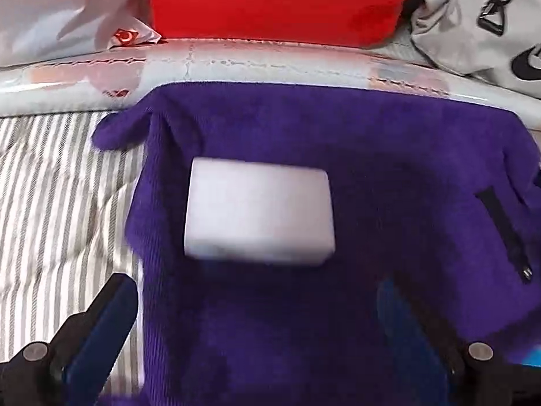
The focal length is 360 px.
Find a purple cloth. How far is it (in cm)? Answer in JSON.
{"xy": [258, 354], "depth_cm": 17.8}
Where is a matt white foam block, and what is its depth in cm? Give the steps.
Location: (249, 211)
Edge pixels: (187, 207), (332, 216)
Apparent size = sqrt((332 - 187)^2 + (216 - 207)^2) = 145 px
Actual size ≈ 7.9 cm
Depth = focal length * actual size / apparent size = 360 * 7.9 / 145 = 19.6 cm
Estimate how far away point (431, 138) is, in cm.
26.8
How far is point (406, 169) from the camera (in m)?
0.26
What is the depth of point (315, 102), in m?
0.24
